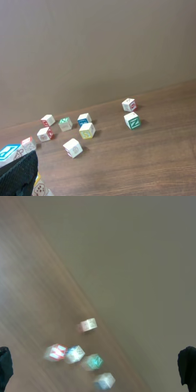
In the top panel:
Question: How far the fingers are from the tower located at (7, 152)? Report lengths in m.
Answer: Measured at the fingertips, my distance to the tower located at (7, 152) is 0.198 metres.

